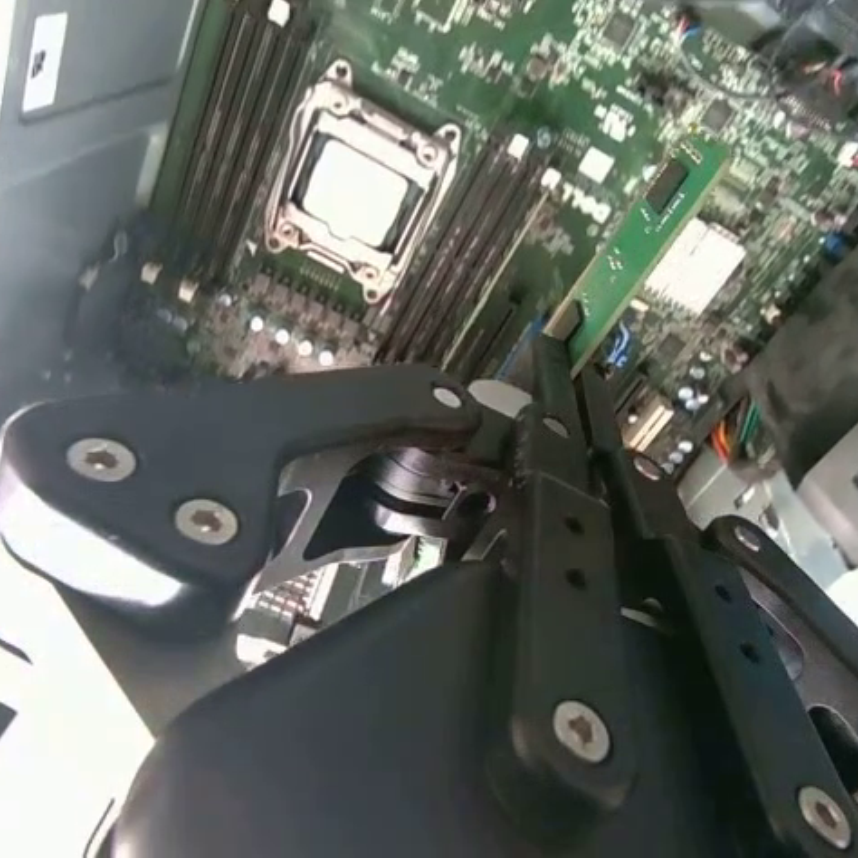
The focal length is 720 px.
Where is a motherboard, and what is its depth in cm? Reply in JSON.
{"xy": [409, 171], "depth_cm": 34.1}
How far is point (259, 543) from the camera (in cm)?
7.6
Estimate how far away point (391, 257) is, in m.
0.367
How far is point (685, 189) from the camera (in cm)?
15.7
